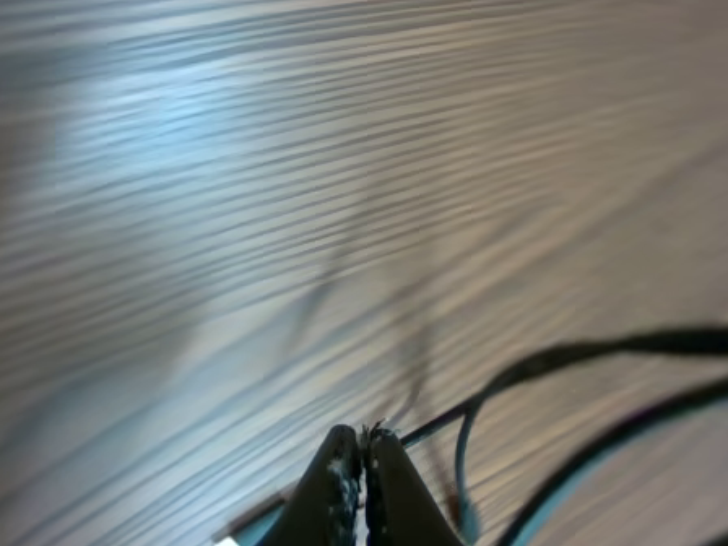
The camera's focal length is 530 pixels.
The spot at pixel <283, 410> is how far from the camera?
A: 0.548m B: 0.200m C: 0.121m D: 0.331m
B: 0.200m
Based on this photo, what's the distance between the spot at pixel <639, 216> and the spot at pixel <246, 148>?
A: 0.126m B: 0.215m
B: 0.215m
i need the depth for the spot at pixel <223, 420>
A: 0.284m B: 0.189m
B: 0.189m
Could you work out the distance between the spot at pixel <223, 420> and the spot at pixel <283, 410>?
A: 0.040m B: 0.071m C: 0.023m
C: 0.023m
